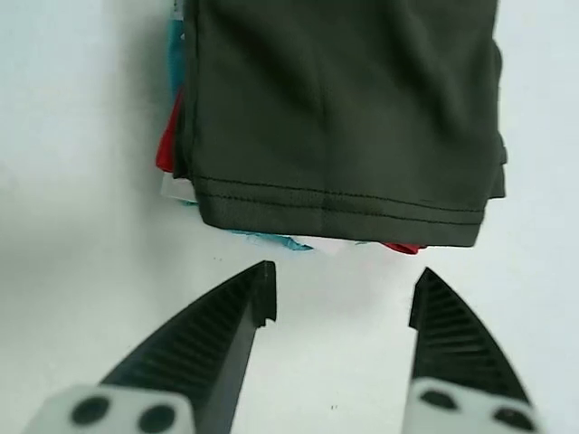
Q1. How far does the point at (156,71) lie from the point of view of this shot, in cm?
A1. 23.1 centimetres

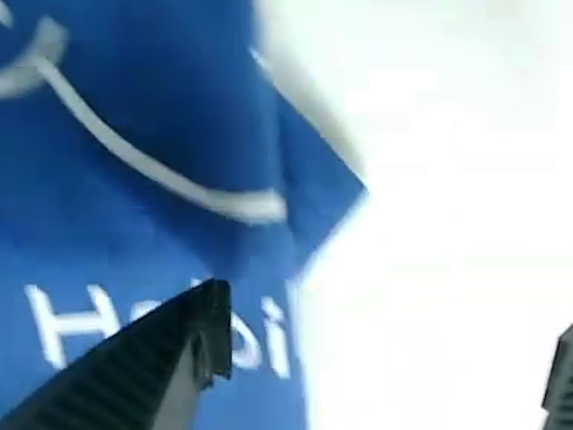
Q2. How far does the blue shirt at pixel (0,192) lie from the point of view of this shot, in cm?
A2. 15.1 centimetres

